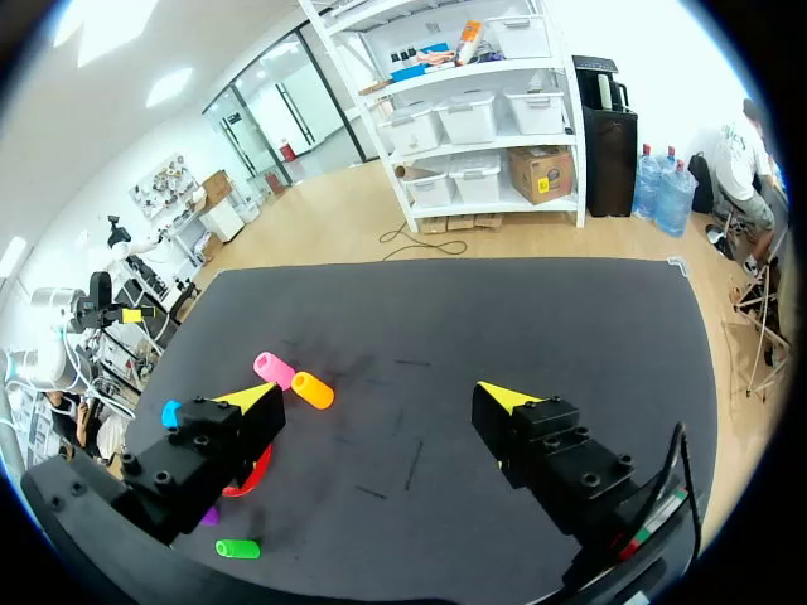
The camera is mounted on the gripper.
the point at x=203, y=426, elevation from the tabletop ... 0.228 meters
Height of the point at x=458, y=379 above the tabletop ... 0.000 meters
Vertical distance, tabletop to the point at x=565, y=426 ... 0.181 meters
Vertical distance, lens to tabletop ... 0.278 meters
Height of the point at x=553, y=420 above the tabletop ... 0.186 meters
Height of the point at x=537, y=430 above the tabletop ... 0.187 meters
